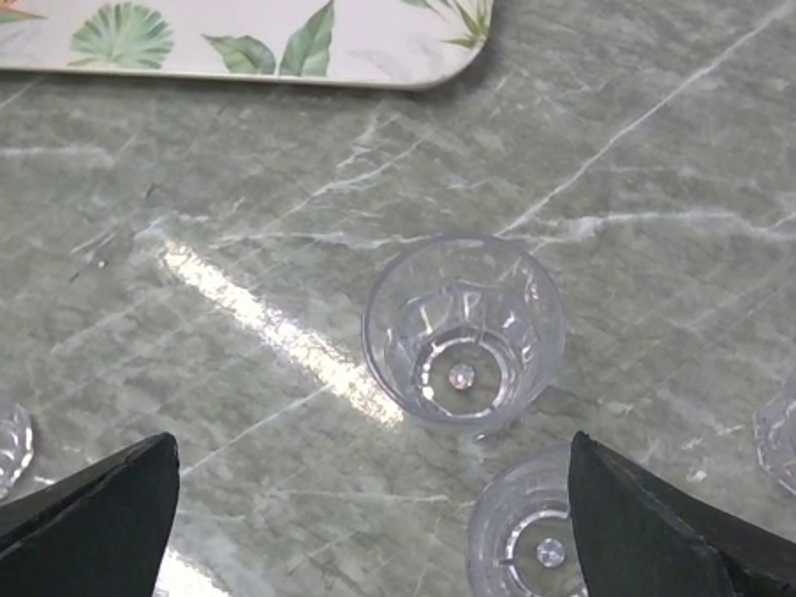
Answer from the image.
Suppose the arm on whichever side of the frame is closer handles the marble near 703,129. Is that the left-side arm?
no
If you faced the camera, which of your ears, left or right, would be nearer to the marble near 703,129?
left
